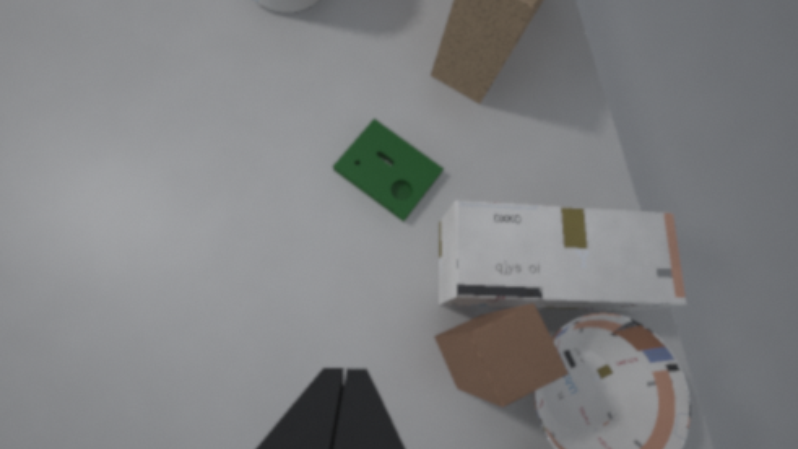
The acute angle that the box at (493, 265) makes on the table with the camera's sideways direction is 1 degree.
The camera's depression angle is 73 degrees.
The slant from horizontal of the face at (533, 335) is 0 degrees.
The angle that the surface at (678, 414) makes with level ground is 71 degrees.
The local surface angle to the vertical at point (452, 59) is 0 degrees.
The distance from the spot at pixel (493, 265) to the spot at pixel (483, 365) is 0.07 metres.
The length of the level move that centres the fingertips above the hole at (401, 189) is 0.13 metres.
